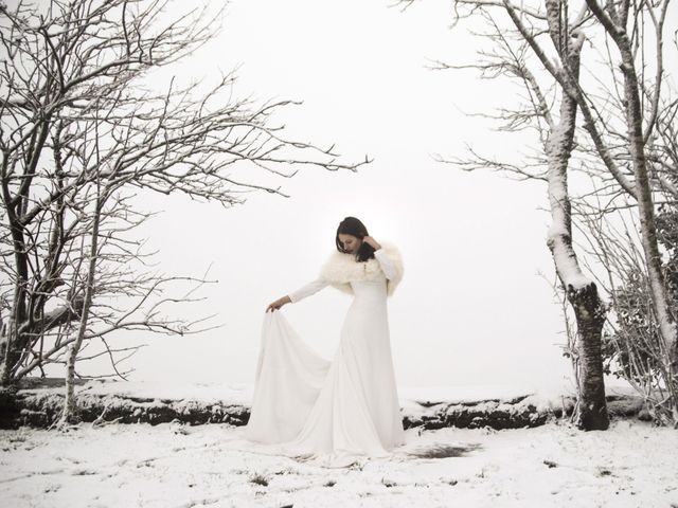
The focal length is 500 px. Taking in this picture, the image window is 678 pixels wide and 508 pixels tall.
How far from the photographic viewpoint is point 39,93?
20.4ft

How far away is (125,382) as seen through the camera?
23.0ft

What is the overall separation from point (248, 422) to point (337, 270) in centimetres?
198

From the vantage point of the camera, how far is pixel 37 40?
6.06 meters

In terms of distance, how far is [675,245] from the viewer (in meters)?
6.98

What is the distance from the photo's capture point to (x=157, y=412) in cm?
619

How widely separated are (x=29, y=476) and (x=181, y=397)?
7.42 ft

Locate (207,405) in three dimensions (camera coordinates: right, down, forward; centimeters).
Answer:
(-161, 186, 613)

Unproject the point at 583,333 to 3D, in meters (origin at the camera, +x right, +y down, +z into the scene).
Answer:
(2.59, 0.85, 5.32)

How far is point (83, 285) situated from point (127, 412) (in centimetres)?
167

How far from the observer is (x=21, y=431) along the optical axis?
19.6 feet

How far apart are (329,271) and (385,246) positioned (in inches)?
25.3

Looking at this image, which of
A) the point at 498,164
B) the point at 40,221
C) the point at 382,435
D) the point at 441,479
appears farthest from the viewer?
the point at 498,164

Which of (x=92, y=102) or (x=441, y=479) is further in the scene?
(x=92, y=102)

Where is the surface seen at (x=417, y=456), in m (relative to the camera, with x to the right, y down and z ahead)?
(0.73, 1.89, 4.67)

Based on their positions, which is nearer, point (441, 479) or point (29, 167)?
point (441, 479)

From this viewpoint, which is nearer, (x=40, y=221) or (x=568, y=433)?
(x=568, y=433)

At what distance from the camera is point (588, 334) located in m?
5.29

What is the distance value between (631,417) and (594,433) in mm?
840

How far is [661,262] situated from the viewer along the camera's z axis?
447 cm

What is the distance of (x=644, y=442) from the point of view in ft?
15.2

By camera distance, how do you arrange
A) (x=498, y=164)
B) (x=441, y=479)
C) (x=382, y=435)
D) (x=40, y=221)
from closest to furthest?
(x=441, y=479) → (x=382, y=435) → (x=40, y=221) → (x=498, y=164)

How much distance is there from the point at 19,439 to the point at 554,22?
7039mm
